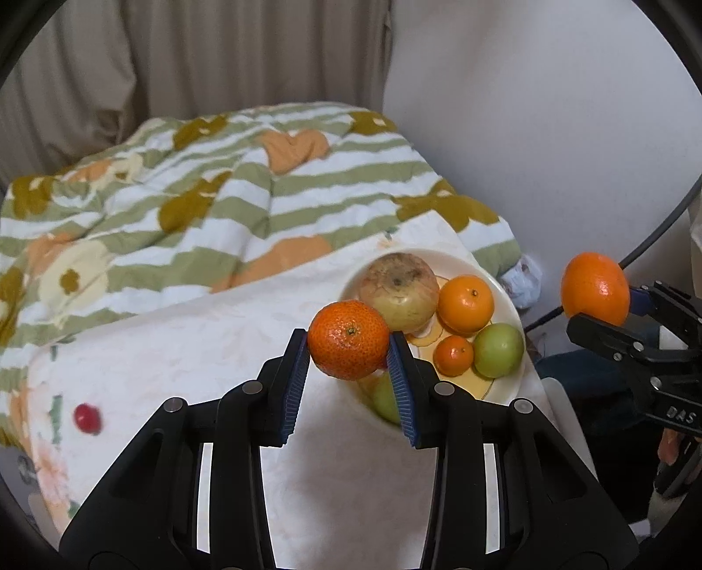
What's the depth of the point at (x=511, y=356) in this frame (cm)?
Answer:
about 19.9 centimetres
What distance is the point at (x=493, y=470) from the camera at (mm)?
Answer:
about 177 millimetres
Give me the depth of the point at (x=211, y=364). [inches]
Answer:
about 8.6 inches
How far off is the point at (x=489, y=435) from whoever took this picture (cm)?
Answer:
about 6.1 centimetres
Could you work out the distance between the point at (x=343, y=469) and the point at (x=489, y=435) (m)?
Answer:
about 0.172 metres
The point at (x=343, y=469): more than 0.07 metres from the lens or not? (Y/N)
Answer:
Y
